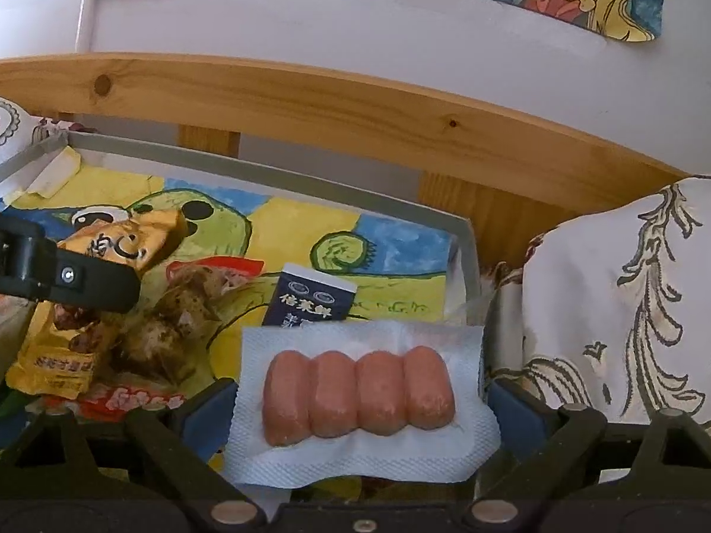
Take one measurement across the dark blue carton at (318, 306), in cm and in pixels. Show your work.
Real size ≈ 4.2 cm
Opposite edges: (274, 292), (346, 316)
Apparent size = √((346 - 274)² + (316 - 292)²) = 76 px
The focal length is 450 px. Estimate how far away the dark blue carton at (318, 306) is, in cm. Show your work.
Depth = focal length · real size / apparent size = 450 · 4.2 / 76 = 24.9 cm
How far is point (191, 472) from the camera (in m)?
0.07
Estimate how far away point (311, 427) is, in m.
0.12
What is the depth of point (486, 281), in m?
0.24
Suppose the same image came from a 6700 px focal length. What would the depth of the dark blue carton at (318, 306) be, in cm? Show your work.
Depth = focal length · real size / apparent size = 6700 · 4.2 / 76 = 370.3 cm
